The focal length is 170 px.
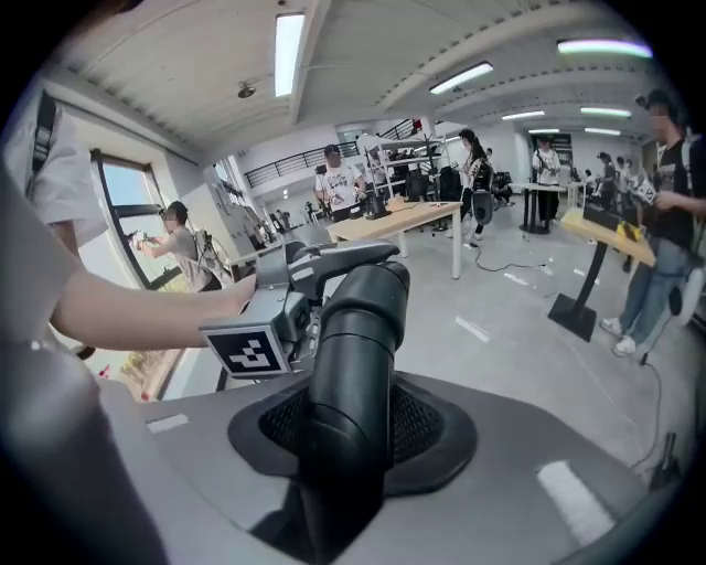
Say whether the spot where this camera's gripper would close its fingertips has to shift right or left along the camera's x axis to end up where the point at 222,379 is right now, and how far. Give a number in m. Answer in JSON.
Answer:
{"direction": "left", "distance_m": 1.161}

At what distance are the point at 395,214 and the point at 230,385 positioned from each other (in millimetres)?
2077

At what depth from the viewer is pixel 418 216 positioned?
1.057m

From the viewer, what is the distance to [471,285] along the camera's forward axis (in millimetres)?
1401

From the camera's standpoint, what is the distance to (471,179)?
161.5 cm

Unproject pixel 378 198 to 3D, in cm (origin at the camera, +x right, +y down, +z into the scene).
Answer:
(21.9, -75.6, 128.6)

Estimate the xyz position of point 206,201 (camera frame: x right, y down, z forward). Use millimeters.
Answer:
(-1732, -1040, 1479)

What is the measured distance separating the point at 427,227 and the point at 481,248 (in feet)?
4.717

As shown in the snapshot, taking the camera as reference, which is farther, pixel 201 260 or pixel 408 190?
pixel 408 190

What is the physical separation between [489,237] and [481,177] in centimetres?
89.5

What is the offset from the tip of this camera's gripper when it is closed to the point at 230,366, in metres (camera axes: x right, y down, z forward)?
(-0.096, 0.013, 0.008)

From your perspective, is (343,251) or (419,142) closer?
(343,251)

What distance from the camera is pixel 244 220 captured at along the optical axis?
258.0cm

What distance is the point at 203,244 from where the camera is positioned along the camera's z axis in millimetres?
1205

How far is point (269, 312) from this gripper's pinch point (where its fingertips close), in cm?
6.4

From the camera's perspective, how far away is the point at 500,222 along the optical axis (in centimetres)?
241.2

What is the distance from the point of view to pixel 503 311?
103.7 centimetres

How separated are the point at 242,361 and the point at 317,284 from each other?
0.094 meters

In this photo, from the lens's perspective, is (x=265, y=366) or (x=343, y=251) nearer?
(x=265, y=366)

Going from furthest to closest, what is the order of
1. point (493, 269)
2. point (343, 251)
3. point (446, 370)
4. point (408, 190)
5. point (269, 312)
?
point (408, 190) → point (493, 269) → point (446, 370) → point (343, 251) → point (269, 312)

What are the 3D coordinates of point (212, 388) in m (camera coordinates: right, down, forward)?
(-1.172, 0.837, 1.026)

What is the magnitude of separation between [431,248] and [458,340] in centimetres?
163.4

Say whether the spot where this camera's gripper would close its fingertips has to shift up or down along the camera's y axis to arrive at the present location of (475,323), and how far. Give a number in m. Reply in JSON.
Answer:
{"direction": "down", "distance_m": 0.206}

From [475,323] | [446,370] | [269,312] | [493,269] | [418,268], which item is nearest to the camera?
[269,312]

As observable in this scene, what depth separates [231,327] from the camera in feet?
0.327

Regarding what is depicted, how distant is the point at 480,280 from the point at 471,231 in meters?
1.444

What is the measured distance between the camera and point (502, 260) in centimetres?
152.7
